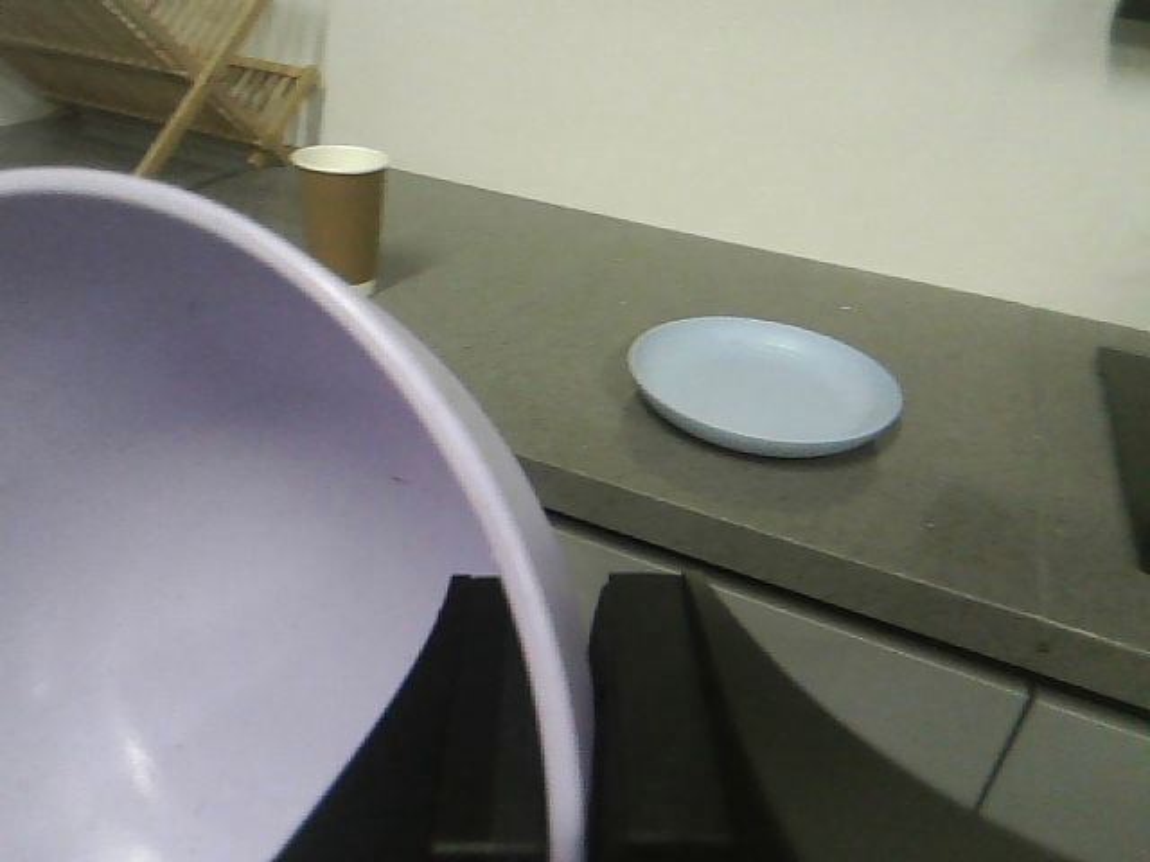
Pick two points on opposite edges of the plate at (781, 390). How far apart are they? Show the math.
Real size ~ 21.9 cm
Endpoints: (629, 365), (900, 410)
Size in the image = sqrt((900 - 629)**2 + (410 - 365)**2) = 275 px
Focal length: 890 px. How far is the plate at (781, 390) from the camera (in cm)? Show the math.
Distance = focal length * real size / size in the image = 890 * 21.9 / 275 = 70.9 cm
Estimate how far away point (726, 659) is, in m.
0.09
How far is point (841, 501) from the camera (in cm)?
63.8
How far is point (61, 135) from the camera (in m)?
1.28
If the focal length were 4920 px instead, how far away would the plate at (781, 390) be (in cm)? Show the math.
Distance = focal length * real size / size in the image = 4920 * 21.9 / 275 = 391.8 cm
